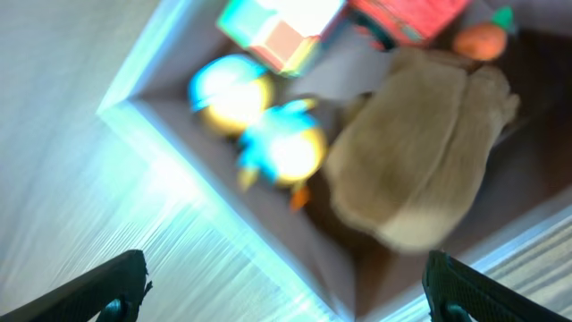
Query: Which has less clearance from the photo's top edge, the red toy truck seen at [412, 18] or the brown plush seen at [404, 166]?
(A) the red toy truck
(B) the brown plush
Result: A
Query: From the wrist camera's view, if the gripper slides left, is it moving away from or toward the brown plush seen at [404, 166]?
(A) away from
(B) toward
Result: A
Query: Is the right half of the image free of the brown plush seen at [404, 166]?
(A) no
(B) yes
Result: A
Query: Drag the red toy truck seen at [412, 18] horizontally toward the nearest side edge of the frame. Which of its sides is at the back, left or right?
(A) left
(B) right
Result: A
